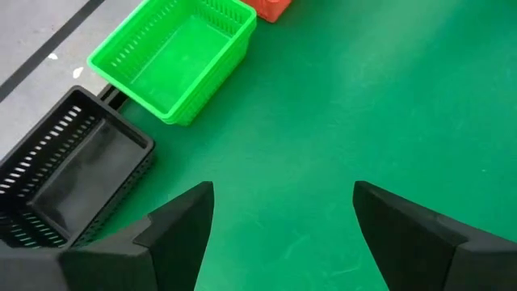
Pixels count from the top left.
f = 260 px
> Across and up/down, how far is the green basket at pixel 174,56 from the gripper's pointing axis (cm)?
12.1 to the left; 5.2 up
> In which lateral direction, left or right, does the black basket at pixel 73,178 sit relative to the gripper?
left
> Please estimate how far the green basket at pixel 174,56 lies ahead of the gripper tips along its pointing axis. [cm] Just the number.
25.7
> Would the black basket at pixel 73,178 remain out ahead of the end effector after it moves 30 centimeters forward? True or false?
false
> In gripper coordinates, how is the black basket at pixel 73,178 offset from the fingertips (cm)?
23.0 to the left; 8.1 down; 17.5 forward
